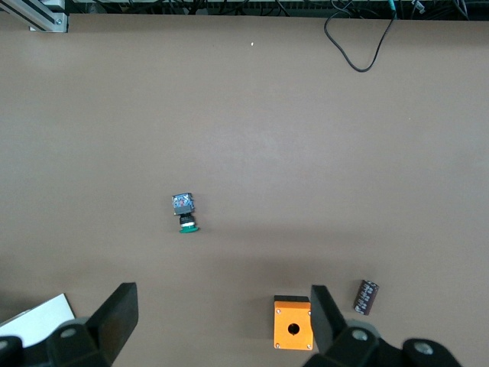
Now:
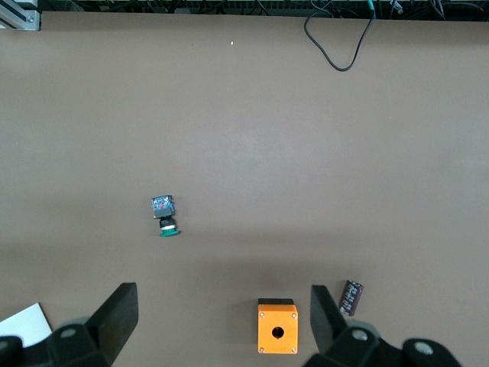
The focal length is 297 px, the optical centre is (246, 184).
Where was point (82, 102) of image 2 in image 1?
[106, 101]
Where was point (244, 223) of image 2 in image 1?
[262, 221]
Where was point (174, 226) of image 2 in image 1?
[194, 223]
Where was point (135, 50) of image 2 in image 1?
[157, 50]
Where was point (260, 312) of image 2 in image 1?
[277, 308]
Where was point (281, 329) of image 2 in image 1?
[297, 326]
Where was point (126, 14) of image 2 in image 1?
[149, 15]
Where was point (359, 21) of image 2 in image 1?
[380, 22]
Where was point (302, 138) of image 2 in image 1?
[321, 138]
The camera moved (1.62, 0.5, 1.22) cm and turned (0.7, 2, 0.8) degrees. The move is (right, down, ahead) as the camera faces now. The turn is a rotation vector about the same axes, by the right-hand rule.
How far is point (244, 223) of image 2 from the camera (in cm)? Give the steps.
Same point in image 1: (262, 221)
Lens distortion: small
With the camera's turn undone = (262, 221) rotated by (-0.7, -2, -0.8) degrees = (252, 224)
Parallax in x = 252 − 244 = 8 px, too small to triangulate
Depth by eye ≈ 59.8 cm
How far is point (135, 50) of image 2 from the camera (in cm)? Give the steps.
Same point in image 1: (157, 50)
Lens distortion: small
With the camera's turn undone = (157, 50) rotated by (-0.7, -2, -0.8) degrees = (144, 54)
Parallax in x = 144 − 135 = 9 px, too small to triangulate
Depth by eye ≈ 60.1 cm
